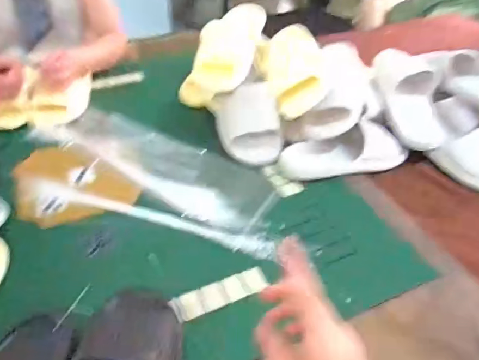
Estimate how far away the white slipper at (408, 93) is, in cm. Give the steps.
Opposite edges: (394, 48), (425, 151)
Real span across the view ≈ 22.2 cm
Span in pixels = √((425 - 394)² + (151 - 48)²) = 108 px
Focal length ≈ 400 px
Distance from the camera = focal length × real span / span in pixels = 400 × 22.2 / 108 = 82.2 cm
